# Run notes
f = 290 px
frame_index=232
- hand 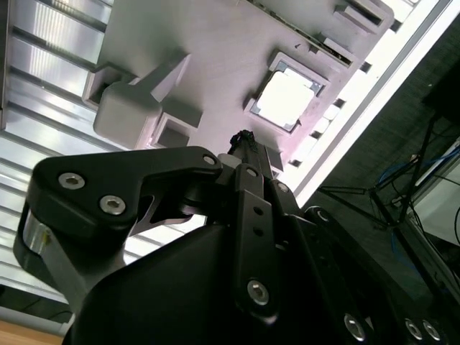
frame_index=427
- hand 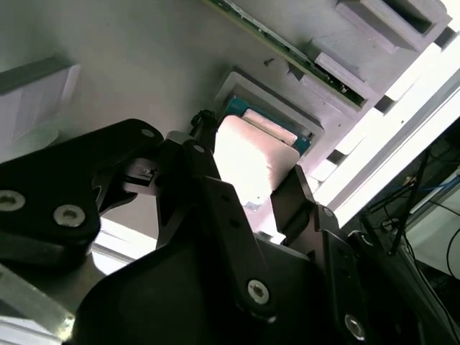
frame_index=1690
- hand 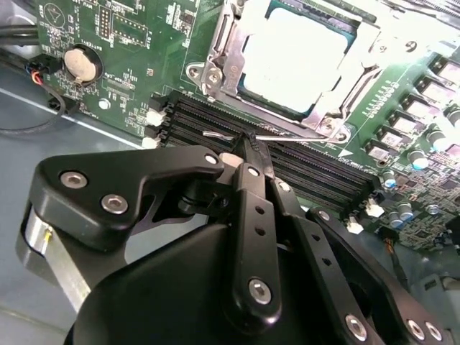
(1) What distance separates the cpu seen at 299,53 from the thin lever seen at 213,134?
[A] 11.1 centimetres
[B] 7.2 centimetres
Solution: [B] 7.2 centimetres
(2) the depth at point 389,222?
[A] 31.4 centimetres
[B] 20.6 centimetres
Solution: [B] 20.6 centimetres
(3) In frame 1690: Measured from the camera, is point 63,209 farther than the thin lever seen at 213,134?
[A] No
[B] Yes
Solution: [A] No
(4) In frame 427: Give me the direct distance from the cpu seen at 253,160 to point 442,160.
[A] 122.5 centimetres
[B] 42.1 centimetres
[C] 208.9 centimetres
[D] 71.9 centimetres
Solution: [A] 122.5 centimetres
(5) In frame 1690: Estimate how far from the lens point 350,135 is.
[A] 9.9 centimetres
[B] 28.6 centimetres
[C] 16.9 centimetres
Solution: [C] 16.9 centimetres
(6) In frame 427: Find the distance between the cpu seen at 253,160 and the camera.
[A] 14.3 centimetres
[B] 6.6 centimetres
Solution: [A] 14.3 centimetres
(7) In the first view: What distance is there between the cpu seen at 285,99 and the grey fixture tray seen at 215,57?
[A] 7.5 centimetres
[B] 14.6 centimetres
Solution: [A] 7.5 centimetres
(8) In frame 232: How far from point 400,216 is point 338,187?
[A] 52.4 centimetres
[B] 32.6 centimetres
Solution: [B] 32.6 centimetres
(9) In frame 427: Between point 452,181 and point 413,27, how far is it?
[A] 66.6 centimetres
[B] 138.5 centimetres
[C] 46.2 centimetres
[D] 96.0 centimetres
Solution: [D] 96.0 centimetres
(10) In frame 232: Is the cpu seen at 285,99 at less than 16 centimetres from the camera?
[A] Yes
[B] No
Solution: [B] No
